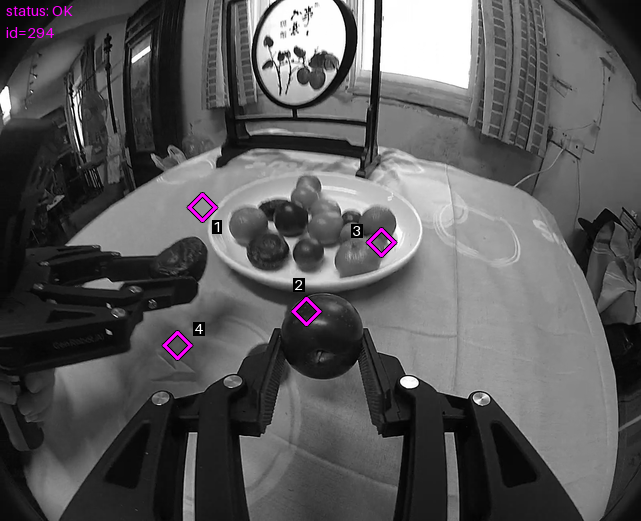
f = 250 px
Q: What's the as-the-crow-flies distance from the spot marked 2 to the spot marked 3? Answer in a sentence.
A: The vector from the spot marked 2 to the spot marked 3 has a length of 17.2 cm.
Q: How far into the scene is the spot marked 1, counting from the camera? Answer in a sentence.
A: The depth of the spot marked 1 is 36.2 cm.
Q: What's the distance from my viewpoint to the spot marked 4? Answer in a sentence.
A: From the lens, the spot marked 4 is about 18.9 cm away.
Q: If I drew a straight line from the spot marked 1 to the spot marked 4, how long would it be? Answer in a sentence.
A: From the spot marked 1 to the spot marked 4 it is 25.4 cm.
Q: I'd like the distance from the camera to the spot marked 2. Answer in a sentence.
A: In this image, the depth of the spot marked 2 is roughly 10.4 cm.
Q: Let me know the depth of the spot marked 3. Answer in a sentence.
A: The spot marked 3 lies at roughly 25.4 cm from the camera.
